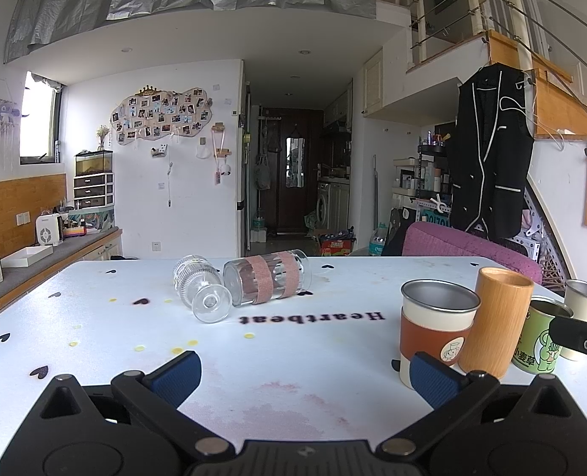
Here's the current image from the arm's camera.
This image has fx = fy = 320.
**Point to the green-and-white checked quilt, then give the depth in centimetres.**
There isn't a green-and-white checked quilt in this view.

**Locate a brown sleeve with one point.**
435,329

**Locate the white table with one point.**
306,378

**The surface at 477,307: more than 50 centimeters from the lens or not?**
No.

**How far back from the lens is the bamboo cup? Answer in a sentence.**
The bamboo cup lies at roughly 27.8 centimeters from the camera.

**Give an estimate of the distance between the purple chair @ 467,242 and the surface at 112,213. Answer in a sentence.**
The purple chair @ 467,242 and the surface at 112,213 are 265.8 centimeters apart.

